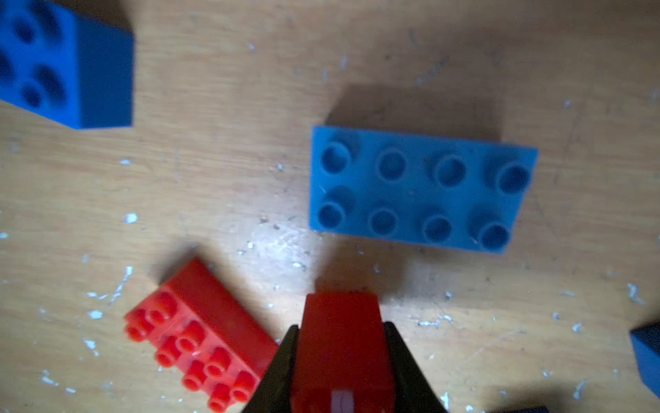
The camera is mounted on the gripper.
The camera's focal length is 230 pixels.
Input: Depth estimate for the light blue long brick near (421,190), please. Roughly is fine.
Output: ~3 inches
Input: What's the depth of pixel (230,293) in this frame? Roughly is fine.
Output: ~4 inches
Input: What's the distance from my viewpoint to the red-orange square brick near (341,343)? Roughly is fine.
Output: ~3 inches
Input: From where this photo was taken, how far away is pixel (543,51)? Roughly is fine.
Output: ~3 inches
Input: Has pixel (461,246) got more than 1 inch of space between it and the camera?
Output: yes
